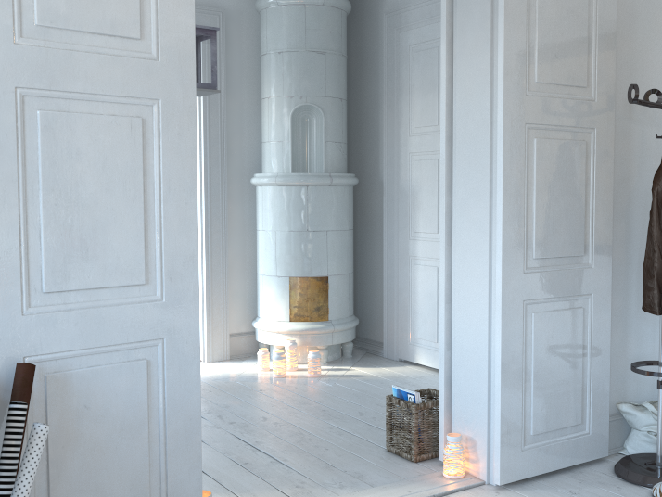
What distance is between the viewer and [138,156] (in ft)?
8.01

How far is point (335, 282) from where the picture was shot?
5.77 metres

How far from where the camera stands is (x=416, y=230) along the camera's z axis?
5659 mm

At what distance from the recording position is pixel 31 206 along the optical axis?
2259 millimetres

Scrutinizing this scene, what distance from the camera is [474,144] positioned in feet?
11.1

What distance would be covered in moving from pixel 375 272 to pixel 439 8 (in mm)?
1977

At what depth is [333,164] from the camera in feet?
19.0

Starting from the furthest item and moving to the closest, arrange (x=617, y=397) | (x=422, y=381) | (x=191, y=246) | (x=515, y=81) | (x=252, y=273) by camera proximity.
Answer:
(x=252, y=273)
(x=422, y=381)
(x=617, y=397)
(x=515, y=81)
(x=191, y=246)

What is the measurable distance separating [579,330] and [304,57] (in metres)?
3.00

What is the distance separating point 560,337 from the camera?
3.44m

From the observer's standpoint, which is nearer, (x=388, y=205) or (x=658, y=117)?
(x=658, y=117)

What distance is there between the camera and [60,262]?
231cm

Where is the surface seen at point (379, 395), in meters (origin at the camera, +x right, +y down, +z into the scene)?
(0.29, 0.88, 4.91)

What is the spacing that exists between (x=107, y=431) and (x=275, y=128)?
11.8 ft

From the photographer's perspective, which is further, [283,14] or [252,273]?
[252,273]

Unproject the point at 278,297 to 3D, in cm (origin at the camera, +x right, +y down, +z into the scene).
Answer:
(-36, 34, 575)

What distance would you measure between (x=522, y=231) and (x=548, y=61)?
2.31 feet

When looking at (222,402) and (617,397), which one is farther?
(222,402)

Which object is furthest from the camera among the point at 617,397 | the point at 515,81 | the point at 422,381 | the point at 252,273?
the point at 252,273

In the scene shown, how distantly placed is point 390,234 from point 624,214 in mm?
2359

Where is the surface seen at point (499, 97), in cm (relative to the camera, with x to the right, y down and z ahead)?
(67, -60, 322)

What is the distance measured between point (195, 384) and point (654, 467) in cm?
206

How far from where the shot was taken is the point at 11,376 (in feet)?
7.35
